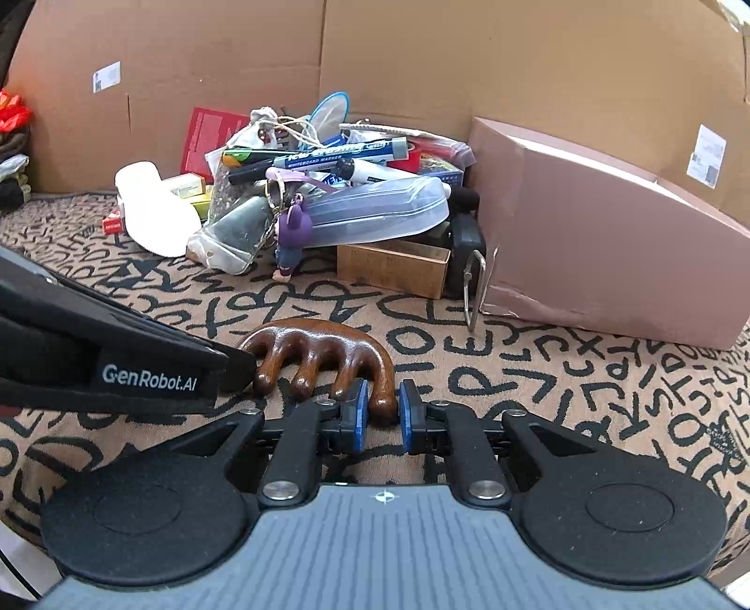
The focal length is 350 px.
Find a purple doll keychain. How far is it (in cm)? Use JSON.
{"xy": [293, 223], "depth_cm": 21.9}
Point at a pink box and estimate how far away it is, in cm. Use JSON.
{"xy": [595, 242], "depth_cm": 19.9}
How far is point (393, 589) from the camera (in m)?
0.036
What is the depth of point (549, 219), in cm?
19.7
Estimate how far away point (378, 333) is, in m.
0.214
